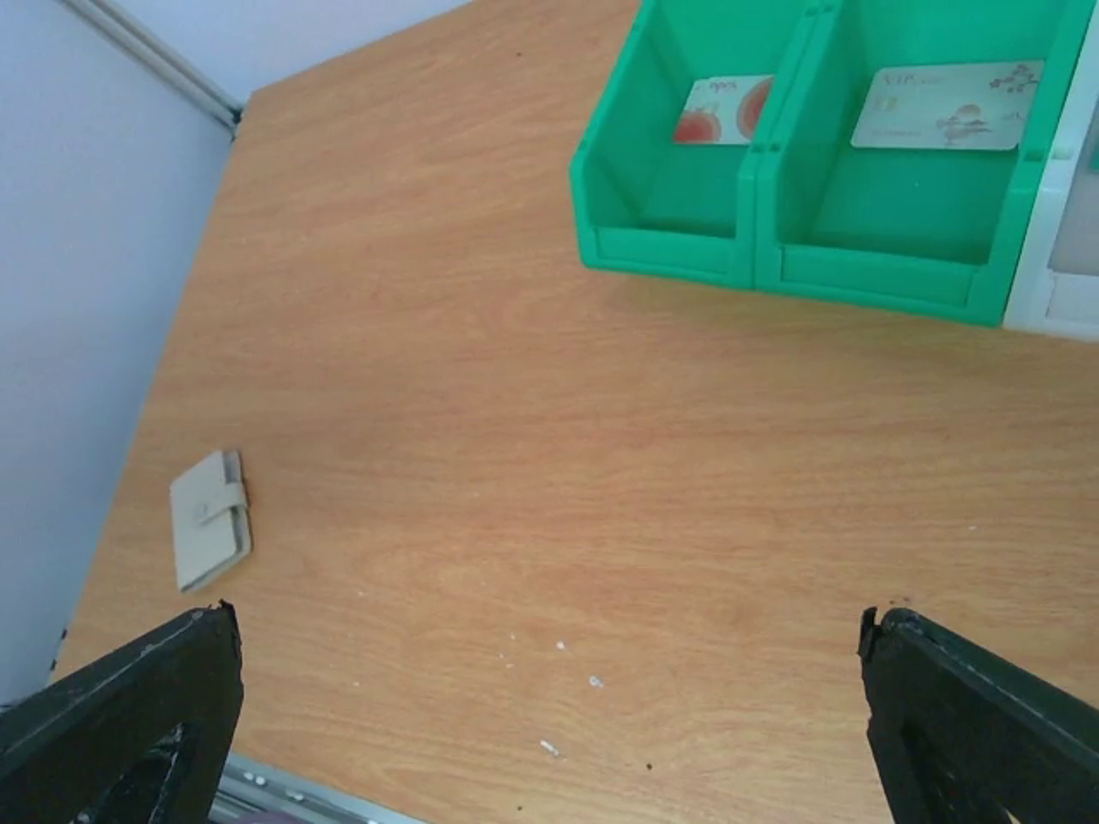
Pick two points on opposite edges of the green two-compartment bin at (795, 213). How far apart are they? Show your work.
Physical span ≈ 23.9 cm
Edges: (603, 97), (1043, 163)
Span in pixels = √((1043 − 603)² + (163 − 97)²) = 445 px
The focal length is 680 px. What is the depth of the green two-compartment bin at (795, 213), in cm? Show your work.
Depth = focal length × physical span ÷ span in pixels = 680 × 23.9 ÷ 445 = 36.5 cm
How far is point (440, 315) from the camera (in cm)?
53.9
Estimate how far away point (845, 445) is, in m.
0.356
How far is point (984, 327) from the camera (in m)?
0.342
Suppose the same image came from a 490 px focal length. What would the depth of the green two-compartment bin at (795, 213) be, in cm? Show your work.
Depth = focal length × physical span ÷ span in pixels = 490 × 23.9 ÷ 445 = 26.3 cm
